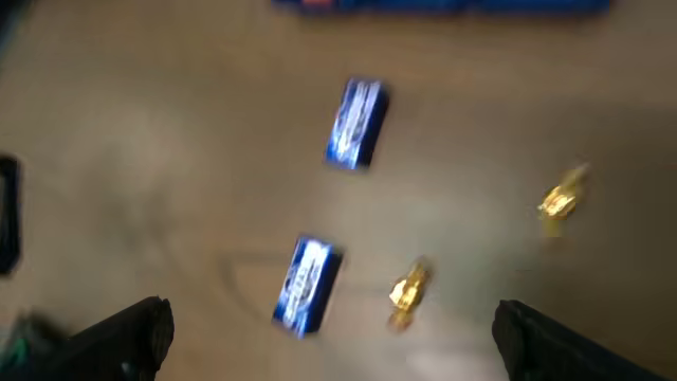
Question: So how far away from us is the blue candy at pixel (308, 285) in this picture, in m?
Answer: 0.284 m

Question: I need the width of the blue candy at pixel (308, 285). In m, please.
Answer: 0.042 m

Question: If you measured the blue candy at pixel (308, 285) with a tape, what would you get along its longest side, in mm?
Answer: 78 mm

